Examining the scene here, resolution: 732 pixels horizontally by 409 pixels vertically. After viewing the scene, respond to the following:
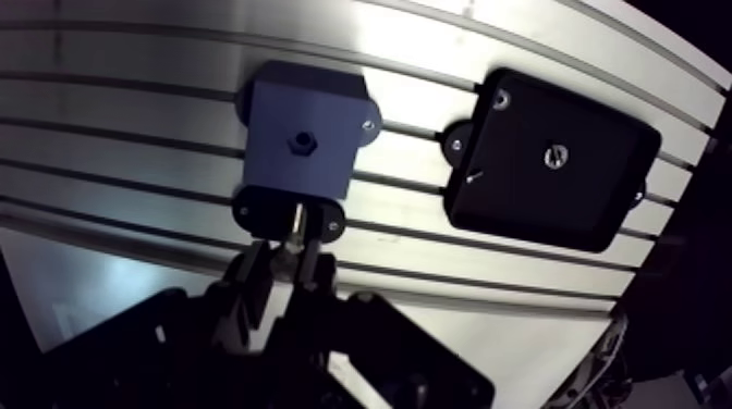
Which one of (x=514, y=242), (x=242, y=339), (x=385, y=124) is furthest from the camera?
(x=514, y=242)

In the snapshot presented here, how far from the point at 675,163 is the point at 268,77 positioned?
433 mm

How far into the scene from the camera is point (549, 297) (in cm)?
46.2

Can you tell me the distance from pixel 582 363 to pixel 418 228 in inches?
14.61

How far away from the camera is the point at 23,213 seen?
14.36 inches

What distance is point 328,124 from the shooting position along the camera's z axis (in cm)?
26.4

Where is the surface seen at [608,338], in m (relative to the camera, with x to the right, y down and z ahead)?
(0.349, 0.175, 0.499)

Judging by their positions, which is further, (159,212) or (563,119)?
(159,212)

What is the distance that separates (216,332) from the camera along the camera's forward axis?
10.5 cm

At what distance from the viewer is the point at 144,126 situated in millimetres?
326

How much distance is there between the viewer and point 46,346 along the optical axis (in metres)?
0.47

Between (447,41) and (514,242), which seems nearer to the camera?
(447,41)

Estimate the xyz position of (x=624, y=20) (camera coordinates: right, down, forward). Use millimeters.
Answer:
(234, -175, 287)

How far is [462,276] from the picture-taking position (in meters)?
0.43

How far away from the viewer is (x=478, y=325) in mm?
459

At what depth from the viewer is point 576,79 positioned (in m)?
0.32

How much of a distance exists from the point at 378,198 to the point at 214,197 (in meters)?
0.15

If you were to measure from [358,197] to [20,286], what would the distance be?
1.500 ft

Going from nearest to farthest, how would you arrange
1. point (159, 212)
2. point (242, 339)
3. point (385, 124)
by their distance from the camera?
point (242, 339) < point (385, 124) < point (159, 212)

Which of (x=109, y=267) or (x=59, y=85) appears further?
(x=109, y=267)

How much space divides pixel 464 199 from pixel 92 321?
18.36 inches

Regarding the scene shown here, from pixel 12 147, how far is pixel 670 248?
234.5cm

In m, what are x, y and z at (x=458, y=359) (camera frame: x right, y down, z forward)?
(0.025, 0.037, 0.100)
